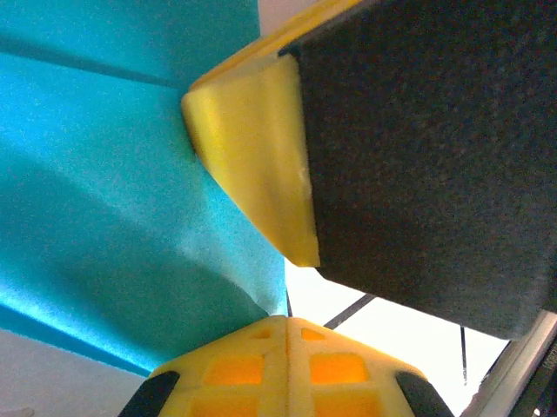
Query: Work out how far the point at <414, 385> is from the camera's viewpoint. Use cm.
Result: 6.0 cm.
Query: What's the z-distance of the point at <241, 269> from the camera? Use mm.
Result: 85 mm.
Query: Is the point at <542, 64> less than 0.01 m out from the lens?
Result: No.
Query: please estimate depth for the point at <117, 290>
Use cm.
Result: 6.7 cm.
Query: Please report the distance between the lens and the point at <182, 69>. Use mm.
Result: 70 mm.
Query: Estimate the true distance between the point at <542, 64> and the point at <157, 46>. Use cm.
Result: 6.2 cm.
